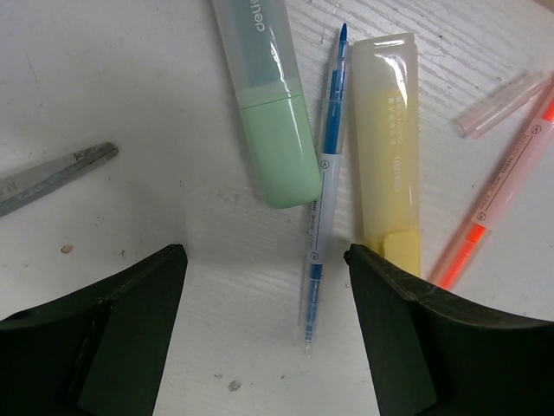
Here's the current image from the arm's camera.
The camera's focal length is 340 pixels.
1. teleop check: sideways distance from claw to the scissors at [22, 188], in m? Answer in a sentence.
Compared with the fingertips, the scissors at [22, 188] sits off to the side by 0.100 m left.
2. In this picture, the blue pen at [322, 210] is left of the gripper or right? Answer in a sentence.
Relative to the gripper, the blue pen at [322, 210] is on the right.
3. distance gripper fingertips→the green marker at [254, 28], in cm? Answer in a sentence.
The gap from the gripper tips to the green marker at [254, 28] is around 8.6 cm.
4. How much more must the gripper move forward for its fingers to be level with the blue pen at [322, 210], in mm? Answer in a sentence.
In the gripper's forward direction, the gap from the tips to the blue pen at [322, 210] measures 12 mm.
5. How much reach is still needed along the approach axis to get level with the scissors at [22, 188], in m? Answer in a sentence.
The forward distance from the fingertips along the tool axis to the scissors at [22, 188] is 0.013 m.
